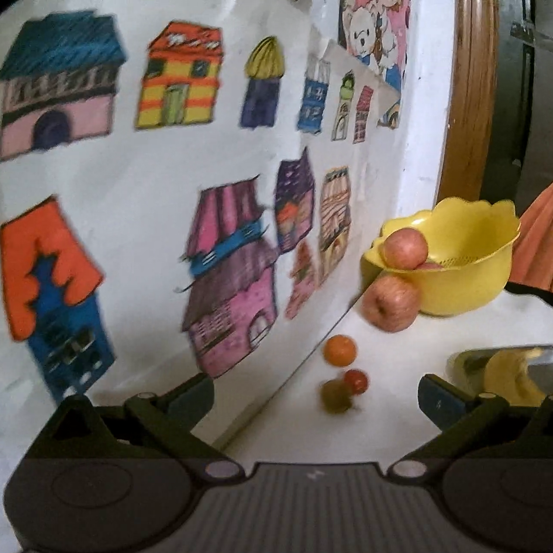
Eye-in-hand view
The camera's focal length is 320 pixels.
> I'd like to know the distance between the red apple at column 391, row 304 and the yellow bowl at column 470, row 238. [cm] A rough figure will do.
22
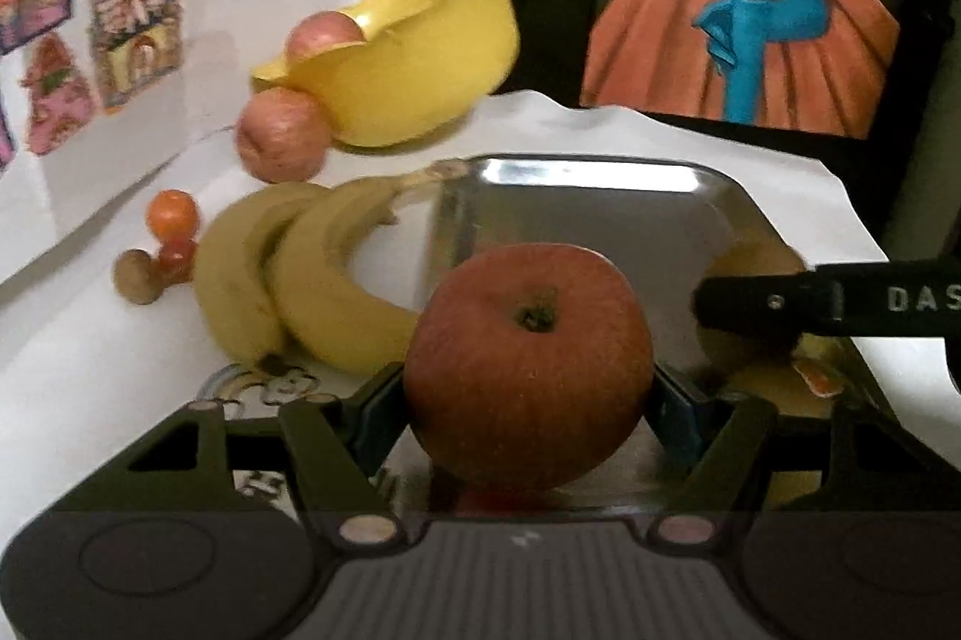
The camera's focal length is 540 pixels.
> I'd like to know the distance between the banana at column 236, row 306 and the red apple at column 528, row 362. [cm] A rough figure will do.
14
